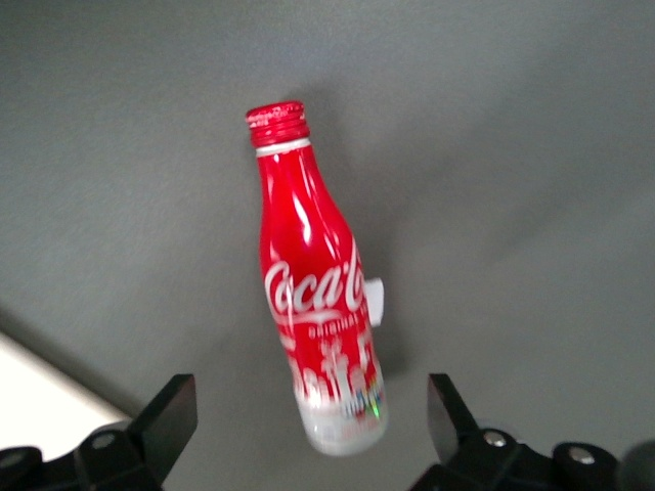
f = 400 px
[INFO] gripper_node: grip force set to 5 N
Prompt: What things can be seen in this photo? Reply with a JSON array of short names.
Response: ["red Coca-Cola bottle", "black gripper fingers", "grey surface", "small white tab"]

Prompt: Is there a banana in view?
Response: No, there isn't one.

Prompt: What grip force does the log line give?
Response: 5 N

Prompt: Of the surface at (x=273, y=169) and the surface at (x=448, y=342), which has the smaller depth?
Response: surface at (x=273, y=169)

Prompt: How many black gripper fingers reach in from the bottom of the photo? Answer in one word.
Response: Two

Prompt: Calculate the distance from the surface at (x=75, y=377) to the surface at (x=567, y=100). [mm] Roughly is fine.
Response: 330

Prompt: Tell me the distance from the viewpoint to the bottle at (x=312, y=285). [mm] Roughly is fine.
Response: 178

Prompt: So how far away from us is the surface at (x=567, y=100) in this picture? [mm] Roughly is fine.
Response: 206

